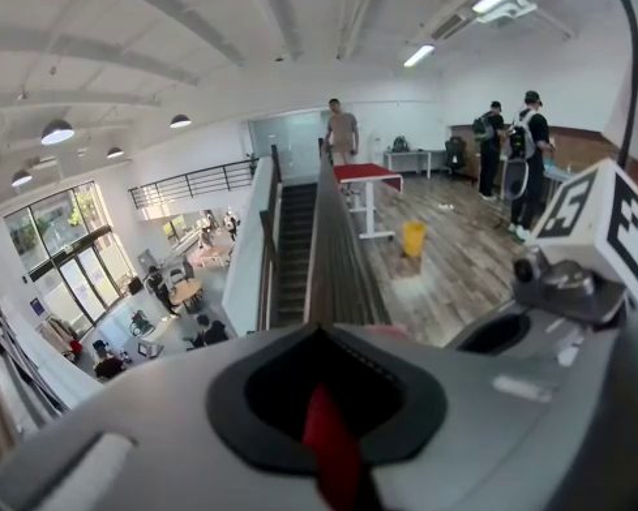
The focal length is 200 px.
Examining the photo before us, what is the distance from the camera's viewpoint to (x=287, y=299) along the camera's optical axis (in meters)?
3.546

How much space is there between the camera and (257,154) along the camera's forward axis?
5378 mm

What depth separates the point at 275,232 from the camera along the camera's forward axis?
158.49 inches

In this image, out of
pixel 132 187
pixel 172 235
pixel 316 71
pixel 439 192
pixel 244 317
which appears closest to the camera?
pixel 244 317

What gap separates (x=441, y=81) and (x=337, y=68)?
274.7cm

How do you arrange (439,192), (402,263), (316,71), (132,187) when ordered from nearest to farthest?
(402,263) < (439,192) < (316,71) < (132,187)

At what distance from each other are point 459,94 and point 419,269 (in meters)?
4.692

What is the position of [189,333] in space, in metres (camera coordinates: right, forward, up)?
(-2.760, 3.708, -1.753)

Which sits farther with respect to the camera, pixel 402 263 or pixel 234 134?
pixel 234 134

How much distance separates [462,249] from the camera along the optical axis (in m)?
1.585

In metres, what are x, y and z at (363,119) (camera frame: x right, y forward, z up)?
(1.130, 4.101, 3.340)

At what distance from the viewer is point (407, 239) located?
1.608 m

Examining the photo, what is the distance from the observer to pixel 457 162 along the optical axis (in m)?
3.450

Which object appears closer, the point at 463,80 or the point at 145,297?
the point at 463,80

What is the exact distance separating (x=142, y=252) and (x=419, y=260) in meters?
7.791

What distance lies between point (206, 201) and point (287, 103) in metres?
3.421

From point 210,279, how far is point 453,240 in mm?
5976

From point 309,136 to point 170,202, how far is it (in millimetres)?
4726

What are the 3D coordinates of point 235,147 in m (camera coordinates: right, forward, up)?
(-2.168, 4.353, 2.751)

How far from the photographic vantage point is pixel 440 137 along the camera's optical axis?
4178mm

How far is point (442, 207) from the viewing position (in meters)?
2.467

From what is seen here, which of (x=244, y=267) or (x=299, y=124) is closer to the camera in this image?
(x=244, y=267)

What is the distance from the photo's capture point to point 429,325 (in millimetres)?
1041
